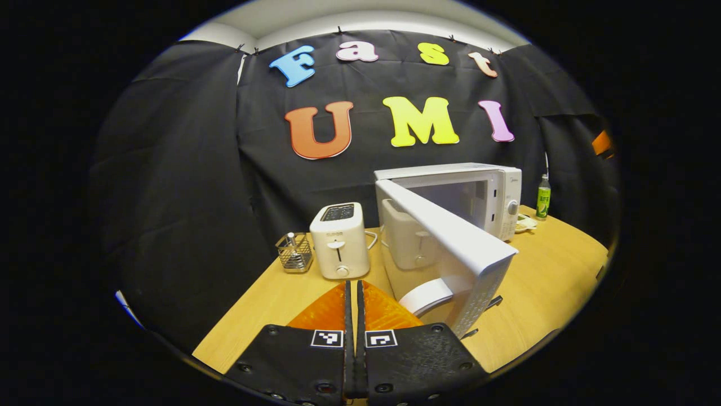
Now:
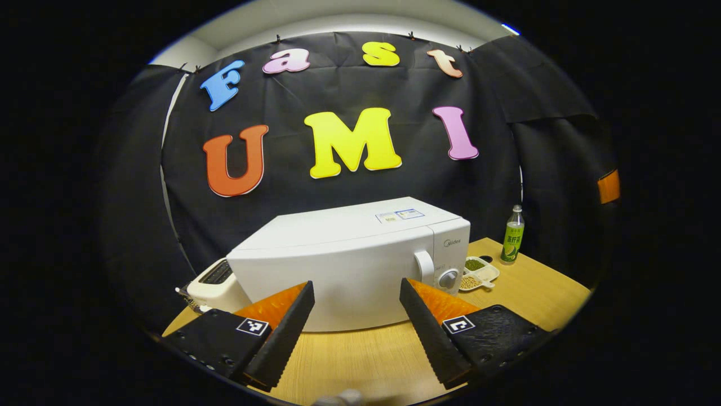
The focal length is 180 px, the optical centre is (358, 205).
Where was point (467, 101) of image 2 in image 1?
[503, 97]
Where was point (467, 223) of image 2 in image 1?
[520, 171]
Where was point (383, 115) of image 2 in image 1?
[443, 103]
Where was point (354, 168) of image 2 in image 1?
[425, 141]
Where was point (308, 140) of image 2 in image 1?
[388, 117]
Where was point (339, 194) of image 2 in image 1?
[414, 160]
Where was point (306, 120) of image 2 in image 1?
[384, 102]
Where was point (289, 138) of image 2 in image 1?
[370, 114]
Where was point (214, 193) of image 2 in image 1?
[298, 156]
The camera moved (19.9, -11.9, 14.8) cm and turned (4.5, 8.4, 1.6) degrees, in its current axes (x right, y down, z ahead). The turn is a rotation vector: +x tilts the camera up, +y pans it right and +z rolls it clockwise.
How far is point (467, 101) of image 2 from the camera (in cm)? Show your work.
In image 1: (503, 97)
Lens distortion: too large to triangulate
Depth by eye ≈ 59.2 cm
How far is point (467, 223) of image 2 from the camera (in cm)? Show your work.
In image 1: (520, 171)
Lens distortion: too large to triangulate
Depth by eye ≈ 24.5 cm
